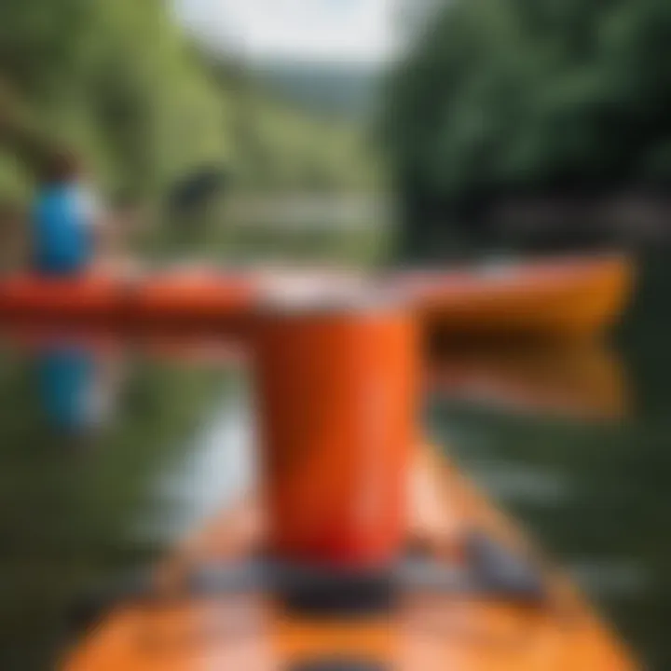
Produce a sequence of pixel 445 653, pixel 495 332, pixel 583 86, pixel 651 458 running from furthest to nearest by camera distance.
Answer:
1. pixel 583 86
2. pixel 495 332
3. pixel 651 458
4. pixel 445 653

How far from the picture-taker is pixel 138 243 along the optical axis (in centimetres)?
935

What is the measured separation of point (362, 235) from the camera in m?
15.4

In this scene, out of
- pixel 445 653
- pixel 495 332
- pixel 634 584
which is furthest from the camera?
pixel 495 332

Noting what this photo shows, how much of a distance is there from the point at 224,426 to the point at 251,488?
217 centimetres

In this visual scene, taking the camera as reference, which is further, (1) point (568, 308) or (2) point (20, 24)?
(2) point (20, 24)

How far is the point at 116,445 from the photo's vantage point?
3834 millimetres

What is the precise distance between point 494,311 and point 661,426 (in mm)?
1512

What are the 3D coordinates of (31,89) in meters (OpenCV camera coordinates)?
(-1.92, -1.55, 11.98)

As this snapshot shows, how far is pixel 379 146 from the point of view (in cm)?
1784

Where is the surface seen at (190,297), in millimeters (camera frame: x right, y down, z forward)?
(-426, -111, 5582)

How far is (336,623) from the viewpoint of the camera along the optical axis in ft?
5.41

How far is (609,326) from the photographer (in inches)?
240

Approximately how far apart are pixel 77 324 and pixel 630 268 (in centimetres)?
475

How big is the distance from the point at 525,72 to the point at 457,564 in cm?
1386

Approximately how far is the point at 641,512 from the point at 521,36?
13.1 m

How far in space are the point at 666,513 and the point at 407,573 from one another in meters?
1.49

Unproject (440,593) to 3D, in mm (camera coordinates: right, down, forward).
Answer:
(97, 238, 1752)

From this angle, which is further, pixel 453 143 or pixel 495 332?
pixel 453 143

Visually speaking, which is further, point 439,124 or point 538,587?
point 439,124

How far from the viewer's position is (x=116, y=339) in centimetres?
576

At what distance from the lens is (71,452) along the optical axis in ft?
12.3

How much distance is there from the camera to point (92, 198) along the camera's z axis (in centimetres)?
593
